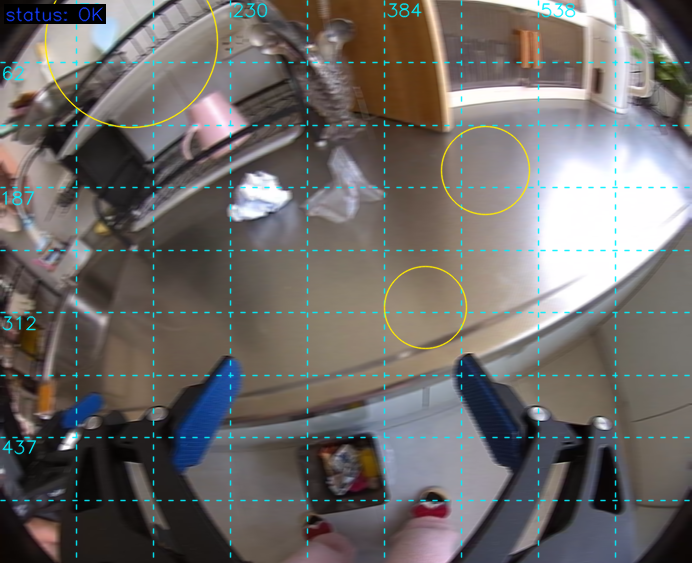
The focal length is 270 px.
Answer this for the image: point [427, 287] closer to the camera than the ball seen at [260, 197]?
yes
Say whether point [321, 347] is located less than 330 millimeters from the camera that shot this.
yes
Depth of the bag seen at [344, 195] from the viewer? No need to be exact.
224 millimeters from the camera.
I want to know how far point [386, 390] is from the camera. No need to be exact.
About 165 millimeters.
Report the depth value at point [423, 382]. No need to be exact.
I'd estimate 164 millimeters.
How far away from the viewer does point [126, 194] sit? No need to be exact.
Somewhere near 394 millimeters.
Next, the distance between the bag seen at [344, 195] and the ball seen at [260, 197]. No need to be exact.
Estimated: 101 millimeters.
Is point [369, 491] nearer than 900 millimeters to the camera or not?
yes
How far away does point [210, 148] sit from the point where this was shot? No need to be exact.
299 millimeters.
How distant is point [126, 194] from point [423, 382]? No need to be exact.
Roughly 615 millimeters.
